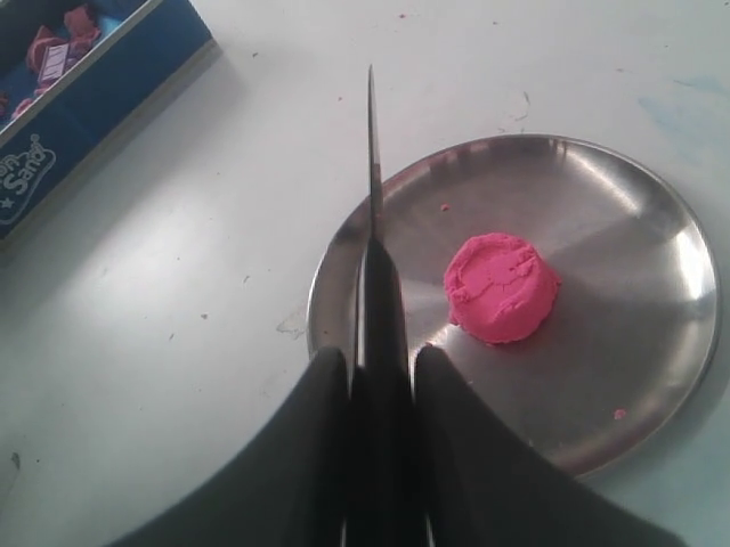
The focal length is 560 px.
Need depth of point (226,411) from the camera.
about 410 mm

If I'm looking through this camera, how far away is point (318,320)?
about 417 mm

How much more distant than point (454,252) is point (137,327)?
about 71 mm

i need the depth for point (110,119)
about 670 mm

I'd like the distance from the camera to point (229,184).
about 566 mm

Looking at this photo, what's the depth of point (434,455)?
about 78 mm

